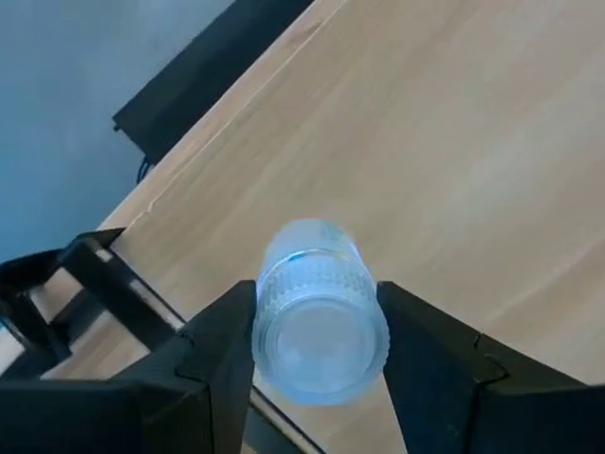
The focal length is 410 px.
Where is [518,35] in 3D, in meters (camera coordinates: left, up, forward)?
(-0.080, 0.071, 0.155)

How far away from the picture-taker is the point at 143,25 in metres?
1.086

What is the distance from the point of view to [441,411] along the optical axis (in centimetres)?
7.2

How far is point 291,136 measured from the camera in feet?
0.507

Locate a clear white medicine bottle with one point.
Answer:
(313, 303)

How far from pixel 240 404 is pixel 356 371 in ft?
0.089

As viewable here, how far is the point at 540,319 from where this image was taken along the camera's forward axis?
0.157m

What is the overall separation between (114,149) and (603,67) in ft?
3.768

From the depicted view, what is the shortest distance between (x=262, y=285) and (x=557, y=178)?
0.124 m

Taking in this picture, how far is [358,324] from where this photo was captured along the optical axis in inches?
3.53

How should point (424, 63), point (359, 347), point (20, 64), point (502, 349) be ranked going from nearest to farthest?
point (502, 349), point (359, 347), point (424, 63), point (20, 64)

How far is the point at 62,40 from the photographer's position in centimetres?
108.4

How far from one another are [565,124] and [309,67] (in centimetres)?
9.9

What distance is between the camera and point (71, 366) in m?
0.275

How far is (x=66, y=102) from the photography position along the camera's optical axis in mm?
1092

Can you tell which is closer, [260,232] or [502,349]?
[502,349]

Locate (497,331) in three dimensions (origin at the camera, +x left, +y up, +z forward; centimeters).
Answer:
(-7.4, -4.0, 15.8)

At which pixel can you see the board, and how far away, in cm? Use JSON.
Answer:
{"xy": [484, 164], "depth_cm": 15.7}

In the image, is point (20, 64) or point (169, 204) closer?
point (169, 204)
